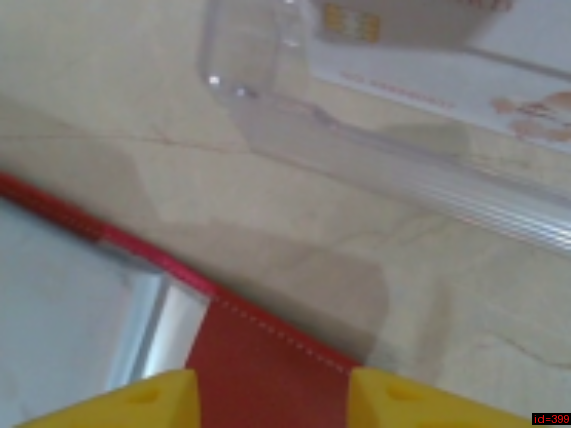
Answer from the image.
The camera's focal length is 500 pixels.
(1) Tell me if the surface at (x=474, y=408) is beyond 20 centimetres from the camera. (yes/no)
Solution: no
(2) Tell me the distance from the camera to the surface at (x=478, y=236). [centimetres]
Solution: 12.9 centimetres
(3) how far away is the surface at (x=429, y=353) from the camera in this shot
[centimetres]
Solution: 13.9 centimetres
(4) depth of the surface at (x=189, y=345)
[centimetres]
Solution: 15.0 centimetres
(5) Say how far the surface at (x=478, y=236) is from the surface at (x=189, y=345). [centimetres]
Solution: 8.8 centimetres
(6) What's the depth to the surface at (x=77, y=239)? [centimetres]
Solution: 15.1 centimetres
